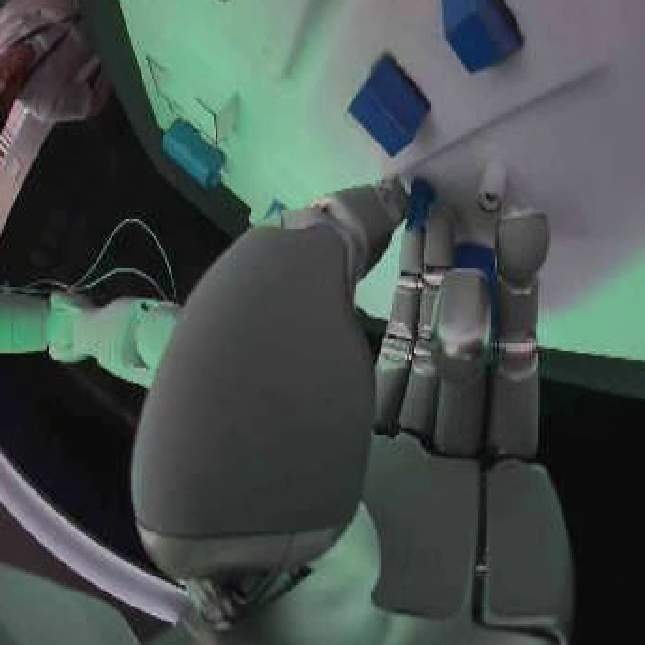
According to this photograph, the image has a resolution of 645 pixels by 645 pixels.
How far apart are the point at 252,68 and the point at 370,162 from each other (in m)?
0.074

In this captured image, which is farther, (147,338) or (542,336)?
(147,338)

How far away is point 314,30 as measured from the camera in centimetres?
7.0

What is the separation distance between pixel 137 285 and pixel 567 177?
0.720 meters

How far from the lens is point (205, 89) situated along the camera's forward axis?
12.6 centimetres

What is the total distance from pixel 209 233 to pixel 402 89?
2.116ft

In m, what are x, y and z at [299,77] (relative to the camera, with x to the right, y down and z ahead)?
(-0.013, -0.090, 0.095)

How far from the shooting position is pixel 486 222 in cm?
9.9

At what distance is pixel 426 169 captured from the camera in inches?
3.89

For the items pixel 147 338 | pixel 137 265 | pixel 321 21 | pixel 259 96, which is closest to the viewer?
pixel 321 21

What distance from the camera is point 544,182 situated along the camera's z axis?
2.51 inches

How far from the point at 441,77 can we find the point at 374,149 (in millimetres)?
50

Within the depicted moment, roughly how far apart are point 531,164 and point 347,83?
7.5 cm

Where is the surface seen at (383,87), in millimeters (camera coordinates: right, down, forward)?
(18, -58, 63)

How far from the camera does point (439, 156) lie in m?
0.088

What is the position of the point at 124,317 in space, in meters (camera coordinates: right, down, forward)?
(-0.318, 0.003, 0.342)

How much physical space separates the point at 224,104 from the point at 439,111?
0.430ft

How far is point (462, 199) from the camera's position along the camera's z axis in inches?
3.88

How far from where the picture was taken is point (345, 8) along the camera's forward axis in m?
0.057

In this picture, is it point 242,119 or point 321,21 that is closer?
point 321,21

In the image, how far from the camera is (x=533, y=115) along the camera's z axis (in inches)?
1.97

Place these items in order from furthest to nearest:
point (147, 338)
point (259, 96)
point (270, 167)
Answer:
point (147, 338), point (270, 167), point (259, 96)

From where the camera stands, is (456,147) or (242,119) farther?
(242,119)
